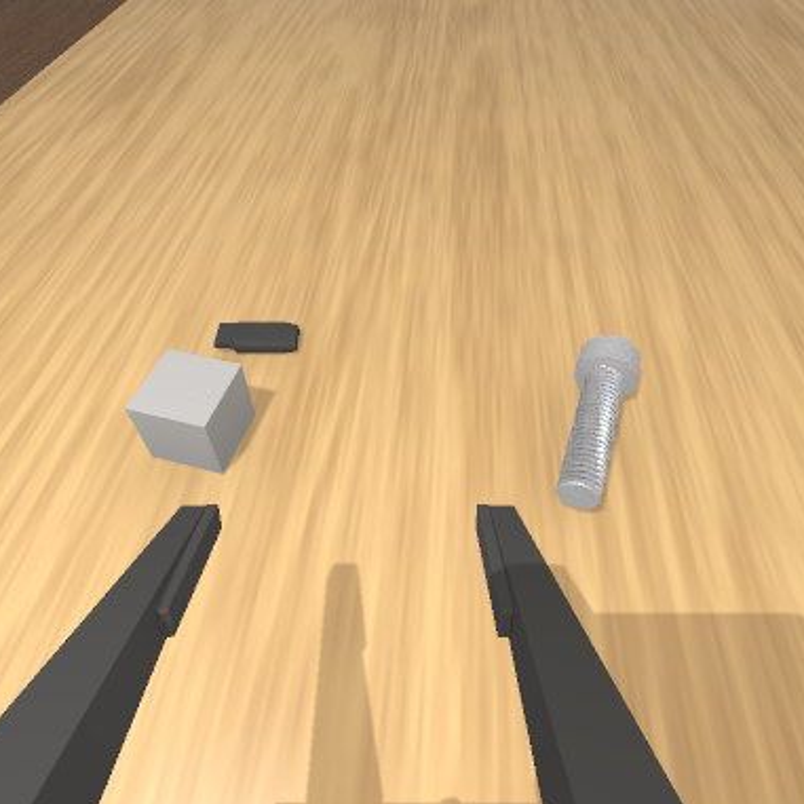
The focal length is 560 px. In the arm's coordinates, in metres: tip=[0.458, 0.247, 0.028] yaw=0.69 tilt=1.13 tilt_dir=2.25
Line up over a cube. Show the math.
Cube: at (193, 410)
Going straight down, the gripper lands at: (359, 635)
Offset right in the image ~ -0.060 m
Offset up in the image ~ 0.067 m
Image right, in the arm's axes = (cos(yaw), sin(yaw)) = (cos(0.69), sin(0.69)) = (0.771, 0.637)
Image up, in the arm's axes = (-sin(yaw), cos(yaw)) = (-0.637, 0.771)
Move = offset right * image right + offset up * image up = -0.060 * (0.771, 0.637) + 0.067 * (-0.637, 0.771) = (-0.089, 0.013) m
New position = tip + move = (0.458, 0.247) + (-0.089, 0.013) = (0.369, 0.260) m
Distance to move = sqrt((-0.089)**2 + 0.013**2) = 0.090 m
Lined up to begin with (within 0.02 m)? 0.090 >= 0.02, so no
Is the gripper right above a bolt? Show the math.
Bolt: at (596, 416)
Going straight down, the gripper lands at: (359, 635)
Offset right in the image ~ 0.088 m
Offset up in the image ~ 0.075 m
Image right, in the arm's axes = (cos(yaw), sin(yaw)) = (cos(0.69), sin(0.69)) = (0.771, 0.637)
Image up, in the arm's axes = (-sin(yaw), cos(yaw)) = (-0.637, 0.771)
Move = offset right * image right + offset up * image up = 0.088 * (0.771, 0.637) + 0.075 * (-0.637, 0.771) = (0.020, 0.114) m
New position = tip + move = (0.458, 0.247) + (0.020, 0.114) = (0.478, 0.361) m
Distance to move = sqrt(0.020**2 + 0.114**2) = 0.116 m
Lined up (within 0.02 m)? 0.116 >= 0.02, so no
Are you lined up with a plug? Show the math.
Plug: at (258, 336)
Going straight down, the gripper lands at: (359, 635)
Offset right in the image ~ -0.050 m
Offset up in the image ~ 0.128 m
Image right, in the arm's axes = (cos(yaw), sin(yaw)) = (cos(0.69), sin(0.69)) = (0.771, 0.637)
Image up, in the arm's axes = (-sin(yaw), cos(yaw)) = (-0.637, 0.771)
Move = offset right * image right + offset up * image up = -0.050 * (0.771, 0.637) + 0.128 * (-0.637, 0.771) = (-0.120, 0.067) m
New position = tip + move = (0.458, 0.247) + (-0.120, 0.067) = (0.338, 0.314) m
Distance to move = sqrt((-0.120)**2 + 0.067**2) = 0.137 m
Lined up (within 0.02 m)? 0.137 >= 0.02, so no
